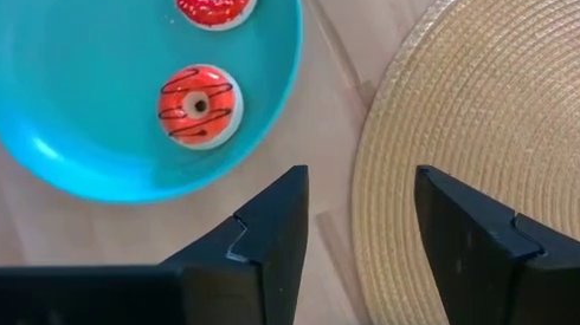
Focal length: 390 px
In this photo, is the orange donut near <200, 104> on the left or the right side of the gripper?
left
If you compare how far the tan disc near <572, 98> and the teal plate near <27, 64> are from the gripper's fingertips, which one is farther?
teal plate
